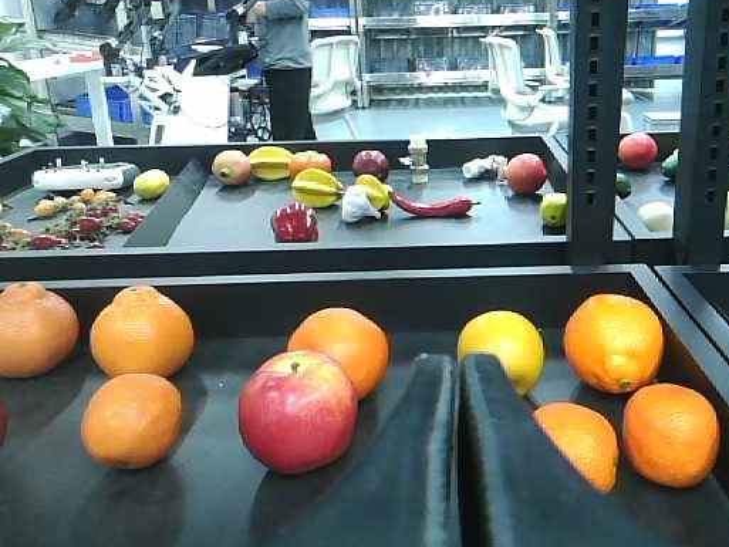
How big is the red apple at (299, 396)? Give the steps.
True size ≈ 9.6 cm
Opposite edges: (299, 351), (299, 472)
Size in the image = 472 - 351 = 121 px
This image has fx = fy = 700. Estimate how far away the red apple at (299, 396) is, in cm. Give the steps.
Depth = focal length × true size / size in the image = 700 × 9.6 / 121 = 55.5 cm
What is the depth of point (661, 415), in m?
0.542
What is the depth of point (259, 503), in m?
0.551
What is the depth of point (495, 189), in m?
1.283
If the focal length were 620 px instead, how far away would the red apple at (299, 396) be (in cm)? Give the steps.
Depth = focal length × true size / size in the image = 620 × 9.6 / 121 = 49.2 cm
